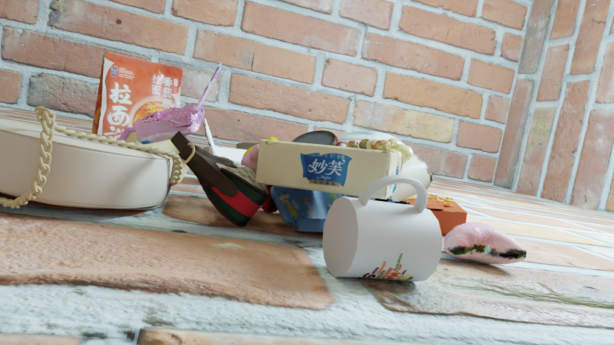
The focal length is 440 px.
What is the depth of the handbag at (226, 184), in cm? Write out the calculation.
Opposite edges: (173, 136), (257, 210)
Physical size ≈ 14.1 cm
Size in the image = √((257 − 173)² + (210 − 136)²) = 112 px
Distance = focal length × physical size ÷ size in the image = 440 × 14.1 ÷ 112 = 55.4 cm
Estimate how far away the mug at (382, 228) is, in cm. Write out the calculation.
Opposite edges: (323, 234), (442, 234)
Physical size ≈ 11.4 cm
Size in the image = 442 − 323 = 119 px
Distance = focal length × physical size ÷ size in the image = 440 × 11.4 ÷ 119 = 42.2 cm
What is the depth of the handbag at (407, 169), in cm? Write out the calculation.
Opposite edges: (355, 131), (414, 196)
Physical size ≈ 15.5 cm
Size in the image = √((414 − 355)² + (196 − 131)²) = 88 px
Distance = focal length × physical size ÷ size in the image = 440 × 15.5 ÷ 88 = 77.5 cm
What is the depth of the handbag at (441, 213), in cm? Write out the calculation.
Opposite edges: (406, 198), (446, 234)
Physical size ≈ 10.0 cm
Size in the image = √((446 − 406)² + (234 − 198)²) = 54 px
Distance = focal length × physical size ÷ size in the image = 440 × 10.0 ÷ 54 = 81.5 cm
